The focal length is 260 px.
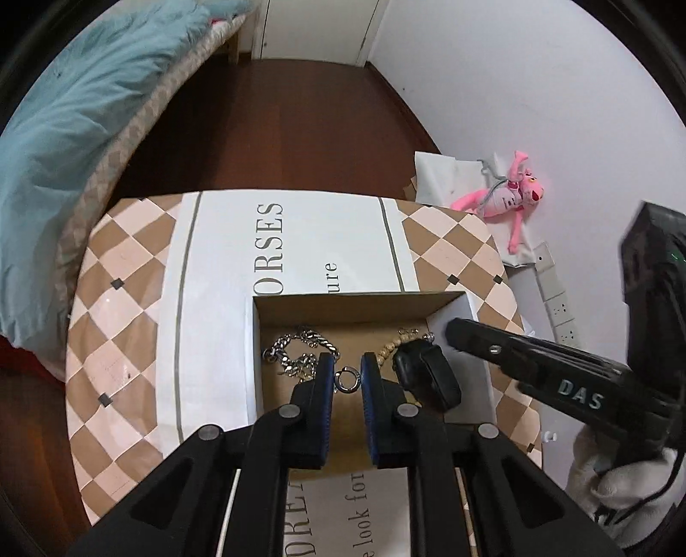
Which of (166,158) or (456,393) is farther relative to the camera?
(166,158)

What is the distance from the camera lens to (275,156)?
0.947 meters

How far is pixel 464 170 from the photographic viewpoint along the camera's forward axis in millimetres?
817

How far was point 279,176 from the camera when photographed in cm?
90.7

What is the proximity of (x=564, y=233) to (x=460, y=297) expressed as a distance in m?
0.691

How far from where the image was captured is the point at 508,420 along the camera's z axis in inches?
9.76

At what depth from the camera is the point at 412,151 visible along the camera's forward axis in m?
1.199

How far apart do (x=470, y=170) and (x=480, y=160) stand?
9.3cm

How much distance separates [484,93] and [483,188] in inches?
17.49

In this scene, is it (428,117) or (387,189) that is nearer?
(387,189)

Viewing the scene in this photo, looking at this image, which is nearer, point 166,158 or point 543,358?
point 543,358

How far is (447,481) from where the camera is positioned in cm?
4.9

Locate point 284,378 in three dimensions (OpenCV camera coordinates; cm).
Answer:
(-5.2, 7.5, 21.4)

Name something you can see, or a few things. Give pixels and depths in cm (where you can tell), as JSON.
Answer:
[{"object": "black watch", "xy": [429, 377], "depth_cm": 20.2}, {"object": "beaded bracelet", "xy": [401, 339]}, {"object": "pink plush toy", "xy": [510, 202], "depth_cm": 67.4}, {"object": "silver chain", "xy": [328, 346]}, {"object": "checkered cloth", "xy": [129, 274], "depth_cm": 20.9}, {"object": "white printed runner", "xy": [300, 240], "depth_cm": 27.5}]

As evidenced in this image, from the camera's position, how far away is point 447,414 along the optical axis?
0.739ft

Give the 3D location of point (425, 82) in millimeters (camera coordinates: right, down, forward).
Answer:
(442, -1144, 1050)

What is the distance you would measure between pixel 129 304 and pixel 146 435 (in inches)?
5.05

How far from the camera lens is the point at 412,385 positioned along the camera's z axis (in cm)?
22.4
